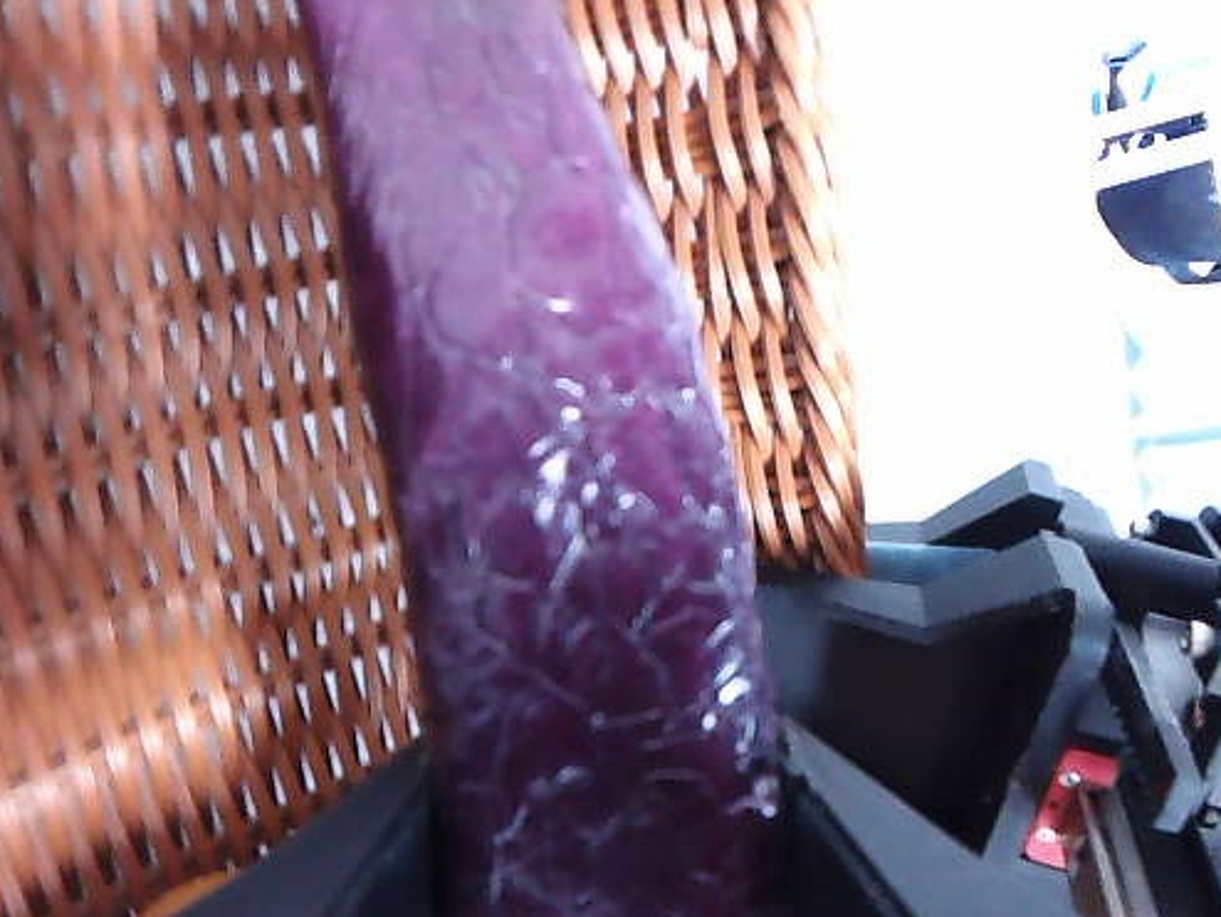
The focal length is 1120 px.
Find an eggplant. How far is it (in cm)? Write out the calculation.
Position in the image: (562, 579)
Opposite edges: (409, 552), (738, 497)
Apparent size = √((738 − 409)² + (552 − 497)²) = 334 px
True size ≈ 2.8 cm
Distance = focal length × true size ÷ apparent size = 1120 × 2.8 ÷ 334 = 9.4 cm
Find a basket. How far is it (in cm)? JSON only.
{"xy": [75, 431], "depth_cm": 18.0}
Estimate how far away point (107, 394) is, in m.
0.18
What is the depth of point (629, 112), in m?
0.22
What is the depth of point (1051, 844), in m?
0.20
